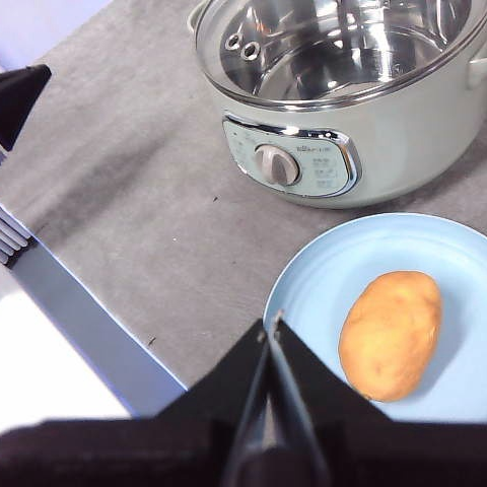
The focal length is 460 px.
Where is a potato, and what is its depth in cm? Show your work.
Position in the image: (391, 329)
Endpoints: (349, 312), (432, 353)
Size in the image = sqrt((432 - 349)**2 + (353 - 312)**2) = 93 px
True size ~ 6.0 cm
Depth = focal length * true size / size in the image = 460 * 6.0 / 93 = 29.7 cm
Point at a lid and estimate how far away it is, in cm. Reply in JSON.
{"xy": [280, 55], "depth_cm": 45.2}
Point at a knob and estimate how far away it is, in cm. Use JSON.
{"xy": [280, 169], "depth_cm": 36.2}
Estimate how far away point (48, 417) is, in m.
0.397
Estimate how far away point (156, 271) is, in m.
0.448
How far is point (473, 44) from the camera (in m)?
0.312
